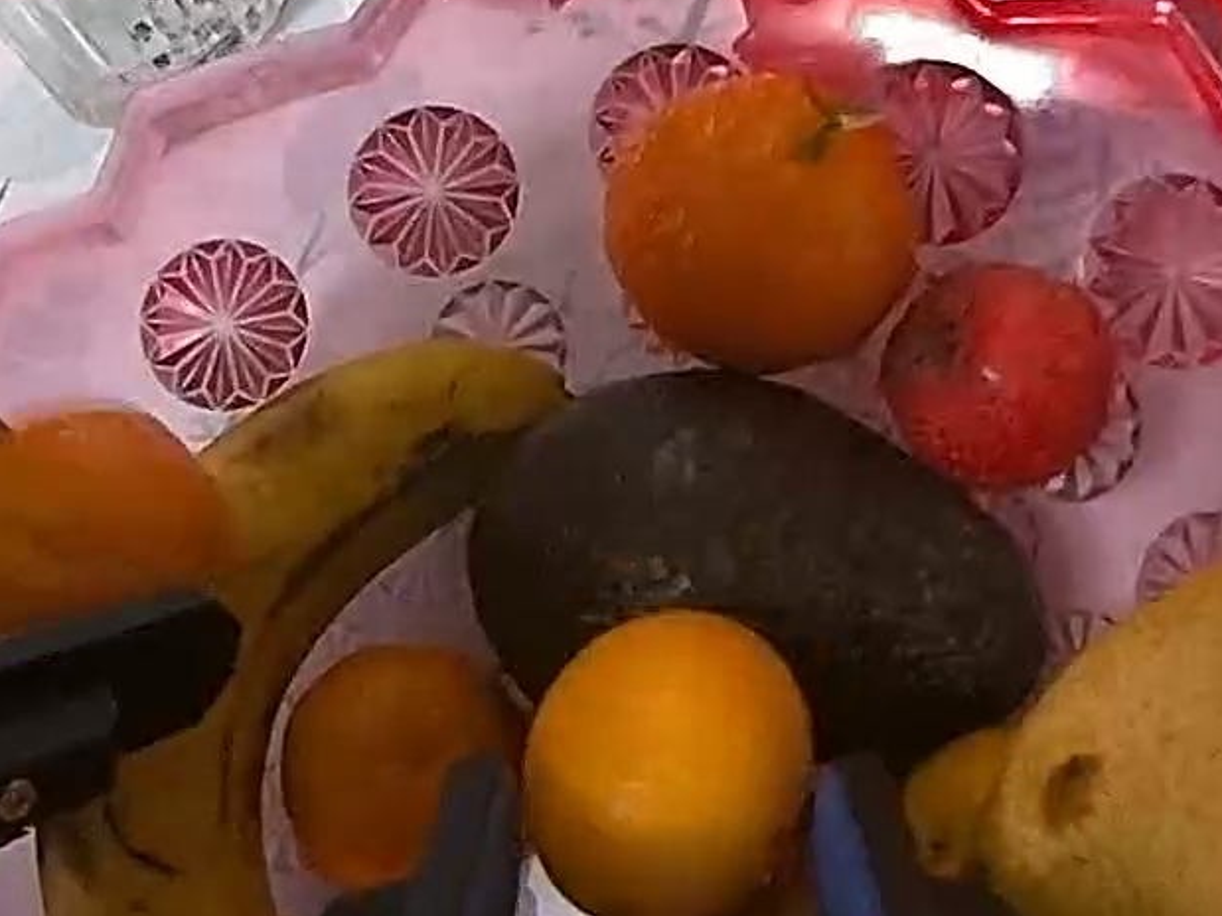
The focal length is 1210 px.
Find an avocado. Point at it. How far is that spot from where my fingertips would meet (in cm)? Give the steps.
Where the fingertips would meet: pixel (674, 808), depth: about 12.9 cm
Avocado: pixel (731, 494), depth: about 15.4 cm
Forward = object depth - fingertip depth = 15.4 - 12.9 = 2.5 cm
Right of the fingertips: about 0.7 cm
Down from the fingertips: about -3.4 cm
Distance = sqrt(forward^2 + right^2 + down^2) = sqrt(2.5^2 + 0.7^2 + (-3.4)^2) = 4.3 cm
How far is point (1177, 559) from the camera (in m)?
0.172
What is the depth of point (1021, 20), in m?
0.169
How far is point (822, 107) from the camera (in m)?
0.159
